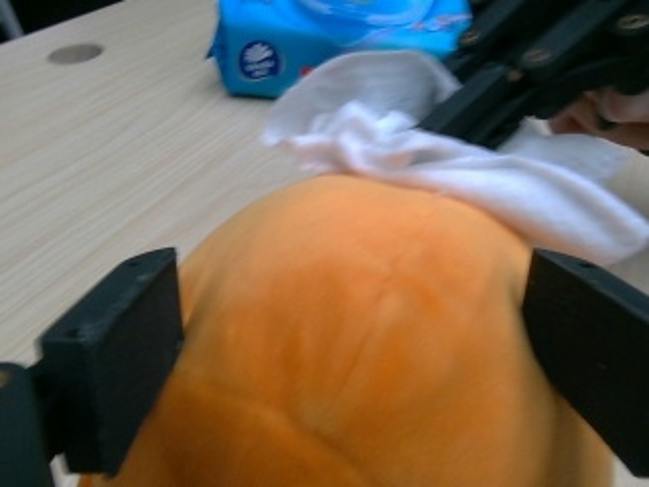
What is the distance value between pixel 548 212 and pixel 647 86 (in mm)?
52

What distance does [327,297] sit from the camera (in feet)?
0.320

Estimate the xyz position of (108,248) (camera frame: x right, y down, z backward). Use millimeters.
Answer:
(-113, 3, -227)

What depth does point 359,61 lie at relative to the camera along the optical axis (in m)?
0.128

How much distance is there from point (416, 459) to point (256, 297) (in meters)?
0.047

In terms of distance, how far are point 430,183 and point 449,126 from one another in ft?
0.058

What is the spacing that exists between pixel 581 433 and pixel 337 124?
0.096 meters

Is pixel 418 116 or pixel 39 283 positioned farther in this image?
pixel 39 283

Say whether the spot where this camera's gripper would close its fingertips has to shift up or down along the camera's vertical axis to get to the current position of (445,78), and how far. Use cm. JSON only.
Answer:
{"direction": "up", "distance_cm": 5.7}

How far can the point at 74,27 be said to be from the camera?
0.452 m

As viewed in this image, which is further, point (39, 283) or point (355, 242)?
point (39, 283)

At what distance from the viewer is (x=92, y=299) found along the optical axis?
0.230 feet

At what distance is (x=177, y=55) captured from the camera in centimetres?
40.0

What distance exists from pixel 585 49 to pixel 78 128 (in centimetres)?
31.2

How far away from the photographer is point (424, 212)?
11.8 cm

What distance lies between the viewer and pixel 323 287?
10.6 cm

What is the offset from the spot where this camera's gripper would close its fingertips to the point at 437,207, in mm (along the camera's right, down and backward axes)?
(24, -17, -6)

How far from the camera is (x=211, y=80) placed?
0.365m

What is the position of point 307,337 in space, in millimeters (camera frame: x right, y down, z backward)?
(-4, 19, -88)

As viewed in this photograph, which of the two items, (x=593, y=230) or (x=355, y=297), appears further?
(x=593, y=230)

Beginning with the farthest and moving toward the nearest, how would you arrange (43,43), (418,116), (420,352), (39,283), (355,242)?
1. (43,43)
2. (39,283)
3. (418,116)
4. (355,242)
5. (420,352)

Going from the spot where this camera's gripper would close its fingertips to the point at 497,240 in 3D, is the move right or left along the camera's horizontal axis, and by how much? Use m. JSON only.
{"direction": "right", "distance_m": 0.037}

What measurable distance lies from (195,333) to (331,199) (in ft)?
0.157

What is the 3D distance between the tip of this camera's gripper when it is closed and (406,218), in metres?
0.021

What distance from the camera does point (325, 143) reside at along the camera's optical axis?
129 millimetres

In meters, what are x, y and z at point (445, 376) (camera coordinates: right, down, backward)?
(0.023, 0.026, -0.085)

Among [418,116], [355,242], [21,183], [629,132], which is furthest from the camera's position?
[21,183]
